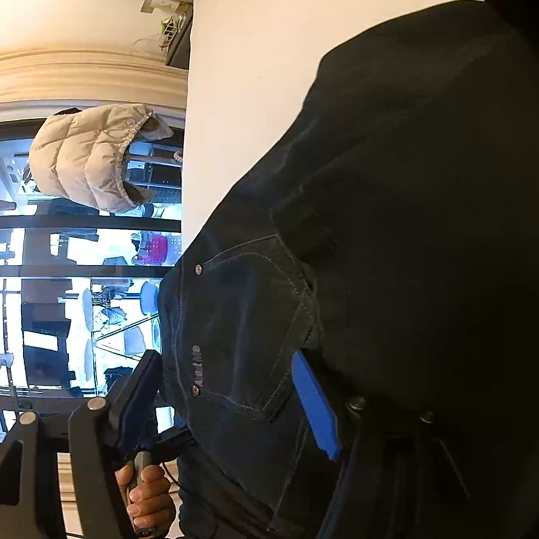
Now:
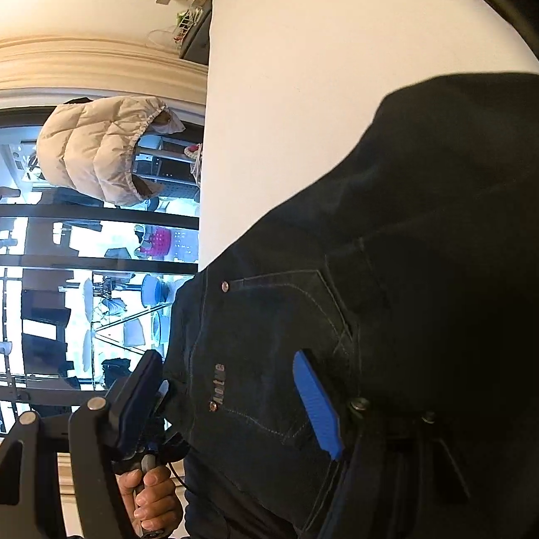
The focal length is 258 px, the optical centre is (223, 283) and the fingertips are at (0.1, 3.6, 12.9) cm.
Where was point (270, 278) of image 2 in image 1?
[235, 250]
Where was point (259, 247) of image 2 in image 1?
[226, 227]
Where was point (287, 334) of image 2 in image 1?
[253, 308]
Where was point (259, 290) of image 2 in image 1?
[225, 265]
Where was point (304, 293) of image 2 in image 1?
[265, 258]
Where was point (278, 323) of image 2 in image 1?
[245, 298]
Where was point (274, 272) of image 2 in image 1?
[237, 245]
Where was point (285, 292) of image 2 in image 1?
[248, 263]
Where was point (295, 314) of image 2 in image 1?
[259, 286]
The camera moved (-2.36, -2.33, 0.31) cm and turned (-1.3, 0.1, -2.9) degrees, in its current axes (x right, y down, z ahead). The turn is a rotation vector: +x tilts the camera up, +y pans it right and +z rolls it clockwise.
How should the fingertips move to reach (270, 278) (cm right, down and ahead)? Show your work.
In image 1: (235, 250)
Lens distortion: small
Corrected for the turn = (235, 250) rotated by (1.3, -0.1, 2.9) degrees = (236, 245)
Parallax in x = 236 - 270 = -34 px
Pixels from centre = 236 - 223 = 13 px
Depth = (focal length * move right - pixels from centre * move ahead) / parallax = (258 * (-2.36) - 13 * 0.31) / (-34) = (-608.88 - 4.03) / (-34) = -612.91 / (-34) = 18.0 cm
Right of the camera = (x - centre x) * depth / focal length = (270 - 223) * 18.0 / 258 = 3.3 cm
Down from the camera = (y - centre y) * depth / focal length = (278 - 283) * 18.0 / 258 = -0.3 cm
From the fingertips = (right, down, depth) - fingertips = (3.3, -0.3, 18.0) - (0.1, 3.6, 12.9) = (3.2, -3.9, 5.1) cm
Between the fingers? no
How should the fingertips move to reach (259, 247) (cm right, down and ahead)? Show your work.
In image 1: (226, 227)
Lens distortion: small
Corrected for the turn = (226, 227) rotated by (1.3, -0.1, 2.9) degrees = (229, 221)
Parallax in x = 229 - 259 = -30 px
Pixels from centre = 229 - 223 = 6 px
Depth = (focal length * move right - pixels from centre * move ahead) / parallax = (258 * (-2.36) - 6 * 0.31) / (-30) = (-608.88 - 1.86) / (-30) = -610.74 / (-30) = 20.4 cm
Right of the camera = (x - centre x) * depth / focal length = (259 - 223) * 20.4 / 258 = 2.8 cm
Down from the camera = (y - centre y) * depth / focal length = (247 - 283) * 20.4 / 258 = -2.8 cm
From the fingertips = (right, down, depth) - fingertips = (2.8, -2.8, 20.4) - (0.1, 3.6, 12.9) = (2.7, -6.4, 7.5) cm
Between the fingers? no
